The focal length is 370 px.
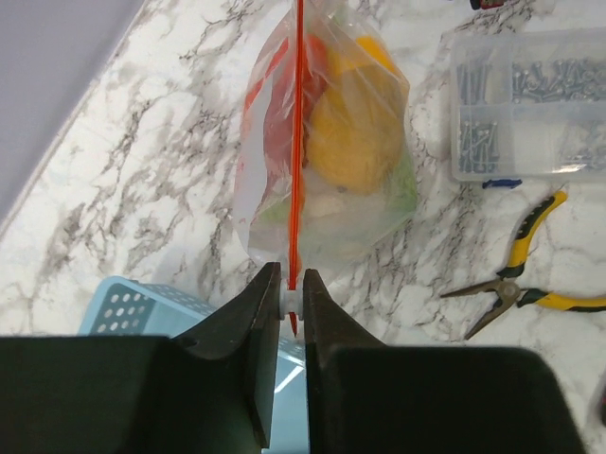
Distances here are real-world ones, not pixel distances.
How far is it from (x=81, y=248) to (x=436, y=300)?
39.6cm

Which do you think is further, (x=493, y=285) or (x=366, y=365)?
(x=493, y=285)

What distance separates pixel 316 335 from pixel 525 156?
1.167 ft

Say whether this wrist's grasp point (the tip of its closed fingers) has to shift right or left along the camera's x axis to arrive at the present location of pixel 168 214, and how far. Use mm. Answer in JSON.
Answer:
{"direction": "left", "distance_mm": 148}

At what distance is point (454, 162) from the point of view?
36.0cm

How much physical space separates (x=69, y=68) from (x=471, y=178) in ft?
1.507

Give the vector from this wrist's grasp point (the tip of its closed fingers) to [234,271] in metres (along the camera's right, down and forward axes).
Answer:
(-0.069, 0.024, 0.246)

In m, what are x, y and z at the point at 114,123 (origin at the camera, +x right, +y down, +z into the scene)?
(-0.229, -0.129, 0.440)

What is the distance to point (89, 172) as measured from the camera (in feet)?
1.436

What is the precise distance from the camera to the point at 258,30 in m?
0.423

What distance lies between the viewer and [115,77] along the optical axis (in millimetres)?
447

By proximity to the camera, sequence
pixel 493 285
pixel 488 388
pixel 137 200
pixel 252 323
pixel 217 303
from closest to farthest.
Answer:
pixel 488 388 → pixel 252 323 → pixel 493 285 → pixel 217 303 → pixel 137 200

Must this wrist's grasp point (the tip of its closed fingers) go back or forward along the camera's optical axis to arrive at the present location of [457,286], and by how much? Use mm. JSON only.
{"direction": "forward", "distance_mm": 209}

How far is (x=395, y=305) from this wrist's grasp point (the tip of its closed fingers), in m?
0.242

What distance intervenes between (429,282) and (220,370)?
13.39 inches

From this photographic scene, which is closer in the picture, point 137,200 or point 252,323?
point 252,323

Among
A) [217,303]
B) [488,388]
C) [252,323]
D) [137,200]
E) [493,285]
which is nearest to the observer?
[488,388]

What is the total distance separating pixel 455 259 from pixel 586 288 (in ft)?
0.389

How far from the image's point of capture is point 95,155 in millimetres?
439

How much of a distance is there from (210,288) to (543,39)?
16.67 inches

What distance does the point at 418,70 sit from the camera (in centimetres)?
38.8

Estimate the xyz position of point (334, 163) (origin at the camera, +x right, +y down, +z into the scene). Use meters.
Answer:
(0.017, -0.040, 0.219)

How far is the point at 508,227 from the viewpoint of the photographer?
0.357 m

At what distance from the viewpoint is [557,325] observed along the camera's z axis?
34.0cm

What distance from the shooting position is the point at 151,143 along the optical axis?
1.406ft

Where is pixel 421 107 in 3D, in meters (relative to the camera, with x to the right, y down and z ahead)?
(0.121, -0.129, 0.383)
